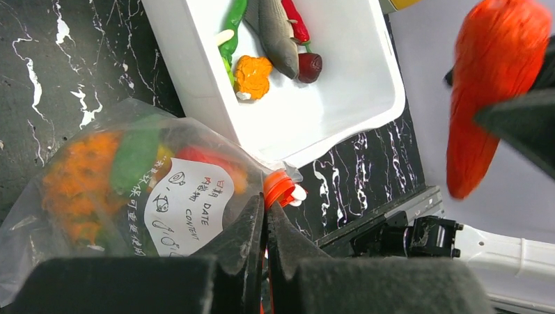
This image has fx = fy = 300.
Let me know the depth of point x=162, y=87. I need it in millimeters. 378 mm or so.
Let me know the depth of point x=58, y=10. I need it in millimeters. 316 mm or so.
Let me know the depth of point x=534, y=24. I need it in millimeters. 131 mm or so.
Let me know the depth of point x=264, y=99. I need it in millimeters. 476 mm or so.
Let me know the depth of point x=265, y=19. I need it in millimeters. 467 mm or so.
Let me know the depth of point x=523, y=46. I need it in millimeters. 135 mm or so.
